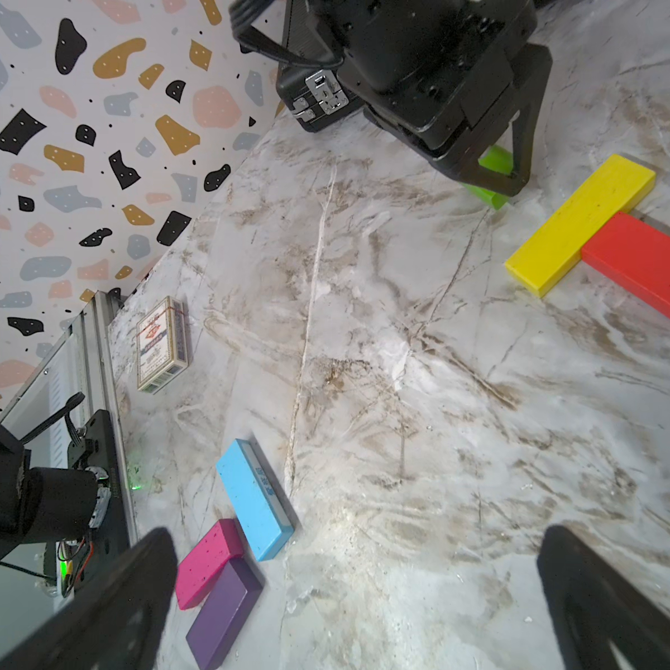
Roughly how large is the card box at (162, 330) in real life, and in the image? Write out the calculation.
Real size: about 9.4 cm
Endpoints: (161, 300), (164, 386)
Apparent size = sqrt((164 - 161)^2 + (386 - 300)^2) = 86 px
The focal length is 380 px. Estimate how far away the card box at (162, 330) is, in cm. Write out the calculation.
Distance from the camera = focal length * real size / apparent size = 380 * 9.4 / 86 = 41.5 cm
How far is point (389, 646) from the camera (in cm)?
21.7
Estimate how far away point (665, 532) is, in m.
0.175
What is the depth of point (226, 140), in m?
0.543
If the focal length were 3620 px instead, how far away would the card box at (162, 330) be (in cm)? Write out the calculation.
Distance from the camera = focal length * real size / apparent size = 3620 * 9.4 / 86 = 395.7 cm
